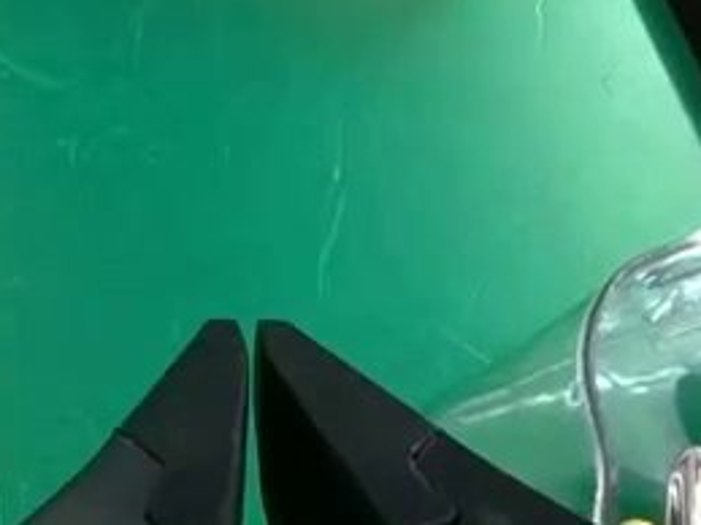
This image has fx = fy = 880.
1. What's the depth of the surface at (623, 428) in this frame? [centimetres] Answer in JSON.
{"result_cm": 30.8}
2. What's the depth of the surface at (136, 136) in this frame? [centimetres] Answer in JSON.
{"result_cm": 28.2}
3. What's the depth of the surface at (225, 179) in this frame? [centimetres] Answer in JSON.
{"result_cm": 28.9}
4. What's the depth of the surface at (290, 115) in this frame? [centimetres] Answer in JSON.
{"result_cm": 30.5}
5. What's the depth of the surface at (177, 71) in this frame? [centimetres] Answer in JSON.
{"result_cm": 29.5}
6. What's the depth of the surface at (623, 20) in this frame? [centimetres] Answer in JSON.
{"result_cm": 37.2}
